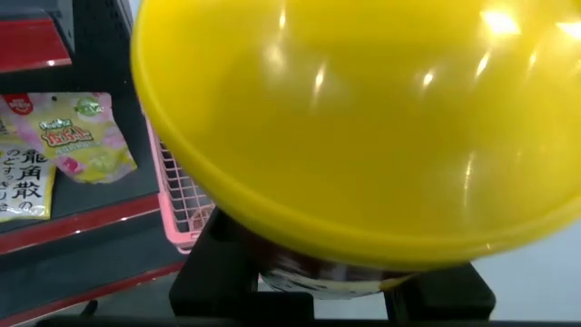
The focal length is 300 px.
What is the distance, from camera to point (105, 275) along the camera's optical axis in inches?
35.72

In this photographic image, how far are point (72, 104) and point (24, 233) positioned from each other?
0.930 feet

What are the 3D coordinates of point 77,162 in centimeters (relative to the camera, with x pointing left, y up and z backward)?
(40.3, 0.8, -56.5)

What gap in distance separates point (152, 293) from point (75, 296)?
0.686 feet

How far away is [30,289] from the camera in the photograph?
866 millimetres

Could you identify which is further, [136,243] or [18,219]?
[136,243]

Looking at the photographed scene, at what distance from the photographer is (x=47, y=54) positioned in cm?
27.6

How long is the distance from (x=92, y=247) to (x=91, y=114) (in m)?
0.610

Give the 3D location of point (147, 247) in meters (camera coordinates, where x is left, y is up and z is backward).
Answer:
(0.455, -0.260, -0.953)

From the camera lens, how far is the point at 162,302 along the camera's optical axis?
38.21 inches

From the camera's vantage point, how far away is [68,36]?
0.278 m

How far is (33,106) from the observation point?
49.0cm

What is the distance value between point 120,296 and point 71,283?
143 millimetres

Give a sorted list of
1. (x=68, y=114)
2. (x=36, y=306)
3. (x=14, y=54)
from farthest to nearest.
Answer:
(x=36, y=306) → (x=68, y=114) → (x=14, y=54)

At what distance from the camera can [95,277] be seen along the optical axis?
90.1cm

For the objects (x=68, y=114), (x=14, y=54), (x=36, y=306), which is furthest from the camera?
(x=36, y=306)

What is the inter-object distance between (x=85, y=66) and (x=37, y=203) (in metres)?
0.310

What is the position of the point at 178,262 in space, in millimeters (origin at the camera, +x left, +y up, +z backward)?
(355, -305, -948)

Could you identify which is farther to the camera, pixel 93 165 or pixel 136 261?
pixel 136 261

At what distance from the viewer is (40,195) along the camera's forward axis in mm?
579

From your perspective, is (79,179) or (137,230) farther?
(137,230)

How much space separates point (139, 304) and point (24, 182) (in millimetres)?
563

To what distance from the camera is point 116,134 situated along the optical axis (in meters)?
0.544
